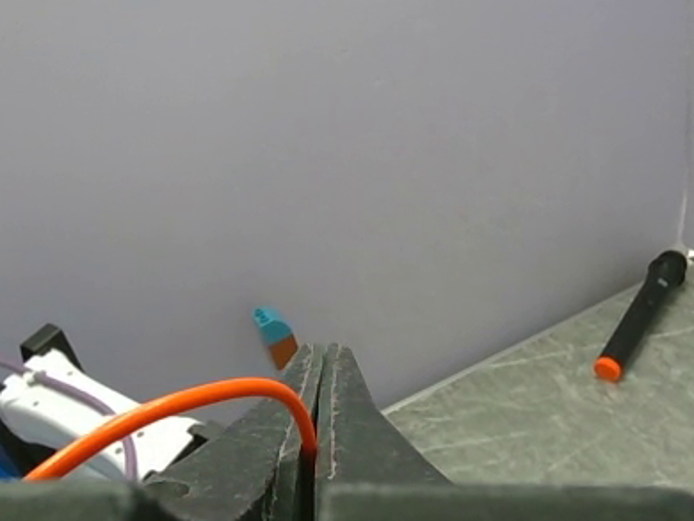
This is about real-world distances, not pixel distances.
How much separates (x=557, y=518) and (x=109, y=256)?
2.406 ft

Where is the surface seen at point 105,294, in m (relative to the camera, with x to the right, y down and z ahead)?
(-0.254, 0.036, 0.737)

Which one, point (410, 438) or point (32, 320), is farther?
point (410, 438)

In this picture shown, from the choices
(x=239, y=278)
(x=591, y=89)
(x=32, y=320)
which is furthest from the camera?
(x=591, y=89)

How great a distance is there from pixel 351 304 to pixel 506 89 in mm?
318

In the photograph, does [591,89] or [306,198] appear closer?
[306,198]

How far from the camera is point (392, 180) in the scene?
0.82 metres

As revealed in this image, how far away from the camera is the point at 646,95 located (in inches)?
35.87

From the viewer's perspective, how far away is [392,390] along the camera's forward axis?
38.19 inches

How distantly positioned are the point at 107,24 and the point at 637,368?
2.388 feet

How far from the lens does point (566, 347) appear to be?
949mm

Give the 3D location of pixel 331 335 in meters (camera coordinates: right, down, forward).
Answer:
(-0.019, 0.095, 0.886)

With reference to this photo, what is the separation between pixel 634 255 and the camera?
1.04 meters

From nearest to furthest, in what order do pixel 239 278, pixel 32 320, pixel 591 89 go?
pixel 32 320 < pixel 239 278 < pixel 591 89

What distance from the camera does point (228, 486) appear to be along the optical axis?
7.5cm

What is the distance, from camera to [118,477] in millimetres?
493

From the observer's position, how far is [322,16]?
697 millimetres

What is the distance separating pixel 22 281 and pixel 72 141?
15.4 centimetres

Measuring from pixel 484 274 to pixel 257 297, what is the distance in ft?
1.04

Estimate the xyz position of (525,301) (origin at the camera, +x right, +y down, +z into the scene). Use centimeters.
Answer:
(25.4, 5.9, 99.3)

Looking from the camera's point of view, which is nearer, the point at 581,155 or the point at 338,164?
the point at 338,164

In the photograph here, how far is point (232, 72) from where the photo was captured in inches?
27.02

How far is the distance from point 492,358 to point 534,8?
458 millimetres
